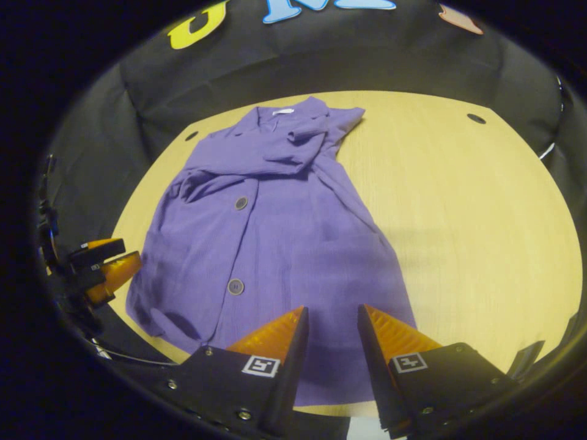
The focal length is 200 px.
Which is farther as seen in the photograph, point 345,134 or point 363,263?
point 345,134

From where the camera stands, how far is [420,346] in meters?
0.066

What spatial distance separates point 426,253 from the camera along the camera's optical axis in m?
0.167

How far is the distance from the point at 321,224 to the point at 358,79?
1.755 ft

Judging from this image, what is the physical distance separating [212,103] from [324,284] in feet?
2.610

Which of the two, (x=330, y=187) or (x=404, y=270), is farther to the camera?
(x=330, y=187)

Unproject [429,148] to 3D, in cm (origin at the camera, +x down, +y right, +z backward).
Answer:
(-14.1, 21.8, -24.9)

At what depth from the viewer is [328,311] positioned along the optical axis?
6.19 inches

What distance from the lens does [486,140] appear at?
0.732 ft

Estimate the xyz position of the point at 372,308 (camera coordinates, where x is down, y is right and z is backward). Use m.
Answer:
(0.076, 0.056, -0.124)

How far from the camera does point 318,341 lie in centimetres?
14.2

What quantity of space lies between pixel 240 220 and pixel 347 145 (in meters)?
0.217

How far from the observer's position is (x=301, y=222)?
0.224 meters

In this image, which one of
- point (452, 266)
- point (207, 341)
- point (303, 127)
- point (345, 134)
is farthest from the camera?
point (345, 134)

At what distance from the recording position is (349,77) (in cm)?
41.6

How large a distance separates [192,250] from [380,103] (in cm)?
52.5

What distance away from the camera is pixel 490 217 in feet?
0.509

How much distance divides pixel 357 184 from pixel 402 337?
0.694 feet

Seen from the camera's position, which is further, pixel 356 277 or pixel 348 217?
pixel 348 217

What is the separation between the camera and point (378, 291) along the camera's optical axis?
0.156 meters

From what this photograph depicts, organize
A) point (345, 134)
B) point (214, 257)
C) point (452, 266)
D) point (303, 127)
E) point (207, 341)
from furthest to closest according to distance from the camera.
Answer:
point (345, 134), point (303, 127), point (214, 257), point (207, 341), point (452, 266)

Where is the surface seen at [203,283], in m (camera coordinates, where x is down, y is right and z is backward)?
(0.085, -0.115, -0.214)

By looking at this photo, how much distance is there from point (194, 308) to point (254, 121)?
448 mm
